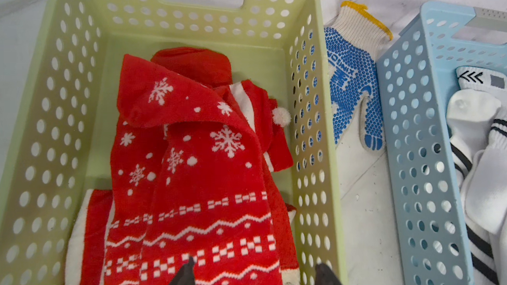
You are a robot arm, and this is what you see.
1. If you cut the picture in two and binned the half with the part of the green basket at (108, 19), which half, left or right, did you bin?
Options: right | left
left
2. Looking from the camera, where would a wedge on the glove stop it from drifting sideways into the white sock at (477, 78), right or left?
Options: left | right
right
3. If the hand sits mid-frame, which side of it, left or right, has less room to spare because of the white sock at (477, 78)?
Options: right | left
right
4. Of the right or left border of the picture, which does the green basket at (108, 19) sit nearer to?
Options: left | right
left
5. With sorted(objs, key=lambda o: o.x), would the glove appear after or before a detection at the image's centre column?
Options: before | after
after
